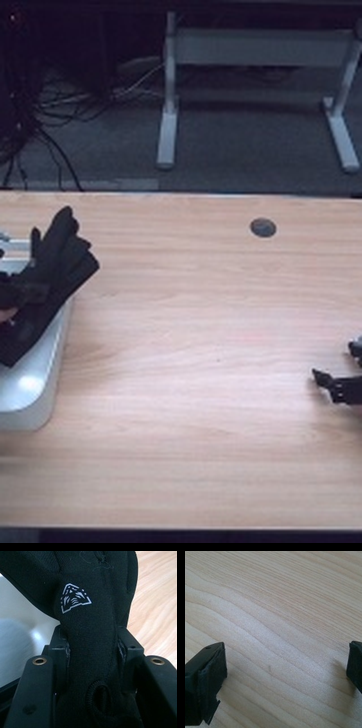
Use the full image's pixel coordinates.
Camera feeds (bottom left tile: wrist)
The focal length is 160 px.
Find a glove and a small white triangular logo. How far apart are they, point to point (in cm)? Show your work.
Glove: pixel (88, 625), depth ≈ 8.9 cm
Small white triangular logo: pixel (75, 597), depth ≈ 9.4 cm
Gap in the image plane ≈ 1.8 cm
Depth gap = 9.4 - 8.9 = 0.5 cm
Distance = sqrt(gap in the image plane^2 + depth gap^2) = sqrt(1.8^2 + 0.5^2) = 1.9 cm
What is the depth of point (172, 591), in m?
0.353
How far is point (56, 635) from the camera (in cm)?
9.7
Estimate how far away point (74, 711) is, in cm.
7.9
